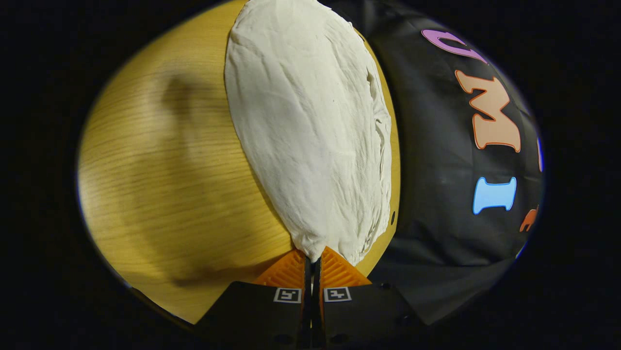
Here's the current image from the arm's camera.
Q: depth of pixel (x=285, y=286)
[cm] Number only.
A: 7.0
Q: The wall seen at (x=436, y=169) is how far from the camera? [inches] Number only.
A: 17.8
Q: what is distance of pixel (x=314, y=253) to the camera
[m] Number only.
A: 0.110
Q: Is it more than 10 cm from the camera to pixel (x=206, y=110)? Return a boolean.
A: false
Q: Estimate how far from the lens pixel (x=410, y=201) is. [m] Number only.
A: 0.559
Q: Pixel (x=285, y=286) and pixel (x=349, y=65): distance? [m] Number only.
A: 0.274
